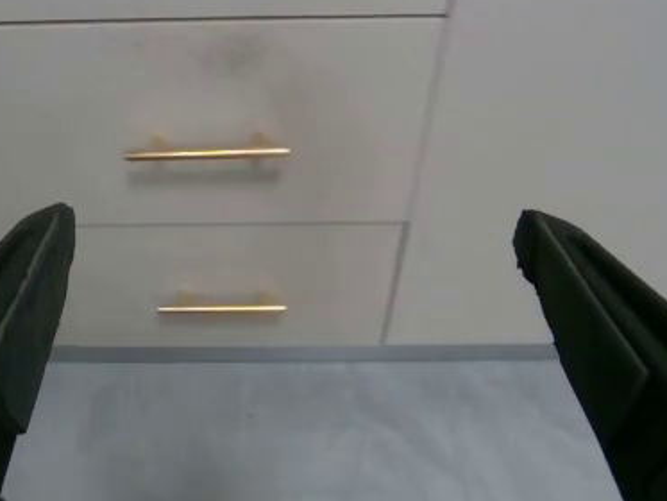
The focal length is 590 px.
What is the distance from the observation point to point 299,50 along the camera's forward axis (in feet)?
1.597

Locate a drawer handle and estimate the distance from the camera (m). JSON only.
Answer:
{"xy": [204, 151], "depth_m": 0.539}

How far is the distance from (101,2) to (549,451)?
68.3 cm

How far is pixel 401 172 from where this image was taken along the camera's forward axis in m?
0.595

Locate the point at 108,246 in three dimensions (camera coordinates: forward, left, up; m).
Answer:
(0.627, 0.252, 0.005)

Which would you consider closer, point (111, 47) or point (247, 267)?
point (111, 47)

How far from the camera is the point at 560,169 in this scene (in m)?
0.612

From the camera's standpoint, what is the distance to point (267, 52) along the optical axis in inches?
19.06

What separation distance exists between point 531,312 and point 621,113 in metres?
0.303

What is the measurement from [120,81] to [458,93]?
0.979ft

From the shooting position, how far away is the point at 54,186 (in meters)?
0.561

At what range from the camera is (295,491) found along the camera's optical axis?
26.92 inches

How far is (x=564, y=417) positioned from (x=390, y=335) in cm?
23.0

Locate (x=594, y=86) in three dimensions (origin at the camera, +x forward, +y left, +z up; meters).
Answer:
(0.546, -0.227, 0.145)

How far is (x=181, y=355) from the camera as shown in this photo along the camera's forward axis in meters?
0.780

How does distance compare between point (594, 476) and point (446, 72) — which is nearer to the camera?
point (446, 72)

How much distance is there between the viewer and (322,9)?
1.525 ft
